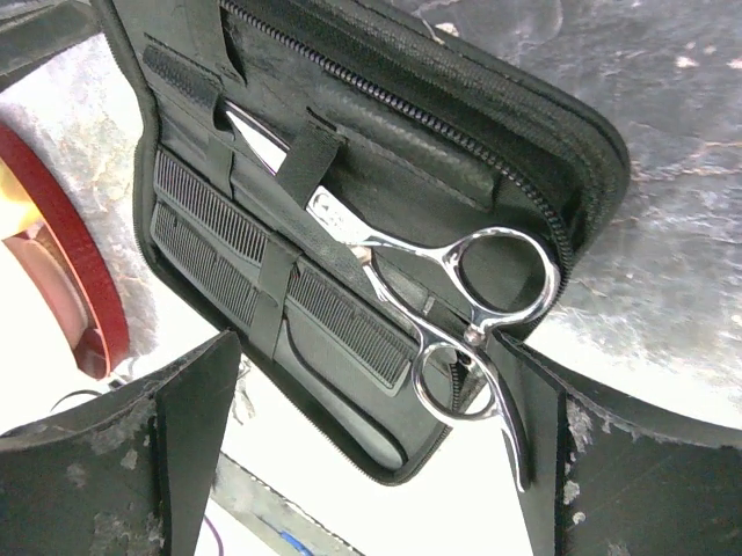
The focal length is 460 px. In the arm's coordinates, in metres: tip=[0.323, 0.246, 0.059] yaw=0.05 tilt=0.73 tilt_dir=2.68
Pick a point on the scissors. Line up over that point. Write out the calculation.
Scissors: pixel (349, 231)
Spot straight below the gripper: (405, 308)
Offset right in the image ≈ -0.022 m
Offset up in the image ≈ 0.026 m
Image right, in the arm's axes = (cos(yaw), sin(yaw)) = (cos(0.05), sin(0.05)) = (0.999, 0.050)
Image up, in the arm's axes = (-sin(yaw), cos(yaw)) = (-0.050, 0.999)
Move = offset right · image right + offset up · image up = -0.022 · (0.999, 0.050) + 0.026 · (-0.050, 0.999) = (-0.023, 0.025) m
New position = tip + move = (0.323, 0.246) + (-0.023, 0.025) = (0.300, 0.271) m
Distance to move = √((-0.023)² + 0.025²) = 0.034 m
Lined up before the move (within 0.02 m)? 0.034 ≥ 0.02, so no
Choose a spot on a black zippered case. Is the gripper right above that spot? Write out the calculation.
Black zippered case: pixel (459, 144)
Spot straight below the gripper: (405, 308)
Offset right in the image ≈ 0.018 m
Offset up in the image ≈ 0.063 m
Image right, in the arm's axes = (cos(yaw), sin(yaw)) = (cos(0.05), sin(0.05)) = (0.999, 0.050)
Image up, in the arm's axes = (-sin(yaw), cos(yaw)) = (-0.050, 0.999)
Move = offset right · image right + offset up · image up = 0.018 · (0.999, 0.050) + 0.063 · (-0.050, 0.999) = (0.015, 0.064) m
New position = tip + move = (0.323, 0.246) + (0.015, 0.064) = (0.338, 0.310) m
Distance to move = √(0.015² + 0.064²) = 0.066 m
Lined up (within 0.02 m)? 0.066 ≥ 0.02, so no
